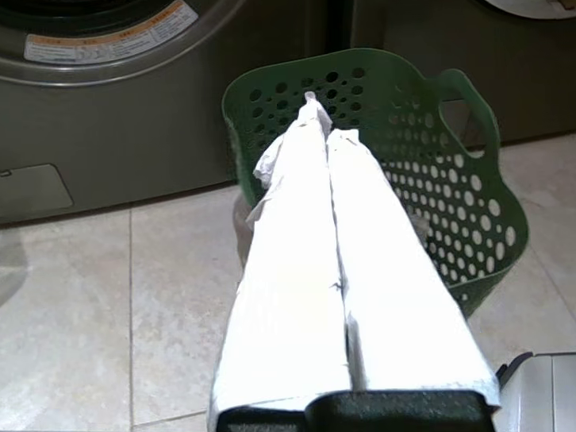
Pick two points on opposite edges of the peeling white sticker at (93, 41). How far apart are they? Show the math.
True span ≈ 24.8 cm
Opposite edges: (25, 58), (198, 17)
Span in the image = sqrt((198 - 25)^2 + (58 - 17)^2) = 178 px
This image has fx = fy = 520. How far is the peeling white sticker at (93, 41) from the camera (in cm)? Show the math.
Depth = focal length * true span / span in the image = 520 * 24.8 / 178 = 72.4 cm
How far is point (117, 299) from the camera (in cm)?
82.5
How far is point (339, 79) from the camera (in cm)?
76.6
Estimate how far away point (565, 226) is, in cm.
89.9
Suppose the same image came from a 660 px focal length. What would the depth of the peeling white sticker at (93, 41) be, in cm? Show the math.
Depth = focal length * true span / span in the image = 660 * 24.8 / 178 = 92.0 cm
